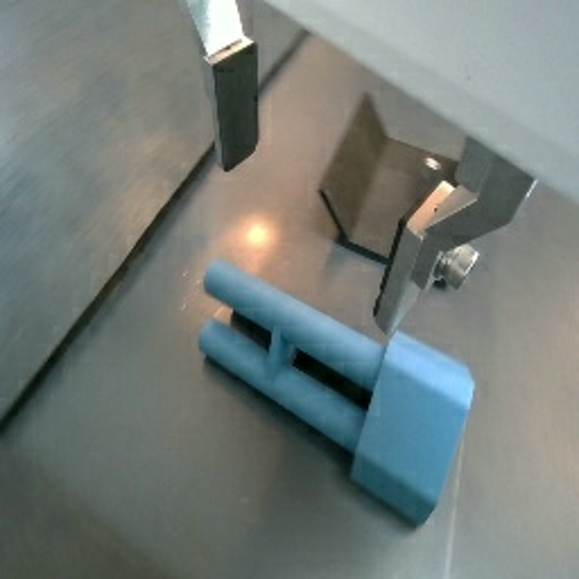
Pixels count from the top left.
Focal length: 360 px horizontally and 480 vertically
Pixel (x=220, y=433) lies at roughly 212 millimetres from the camera.
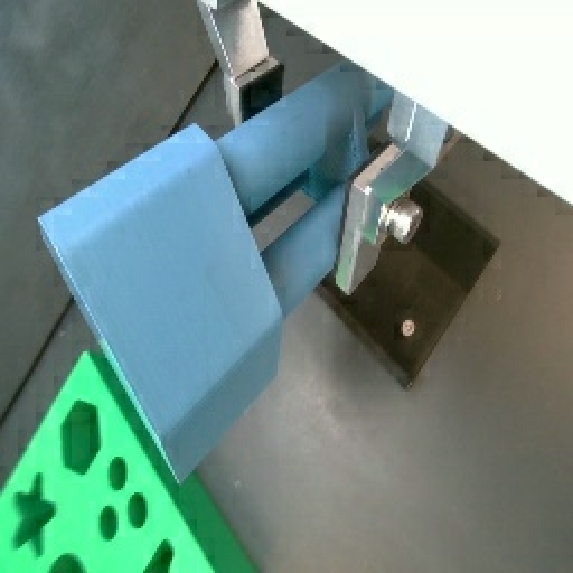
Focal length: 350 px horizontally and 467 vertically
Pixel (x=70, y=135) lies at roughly 374 millimetres from the camera.
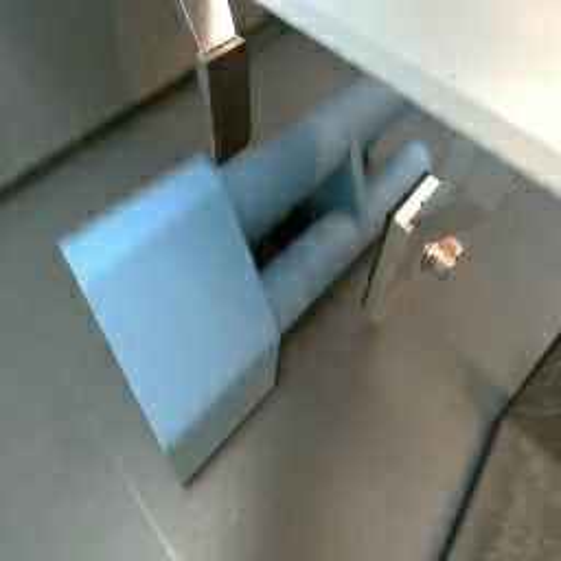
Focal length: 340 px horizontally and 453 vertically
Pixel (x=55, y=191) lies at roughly 169 millimetres from the camera.
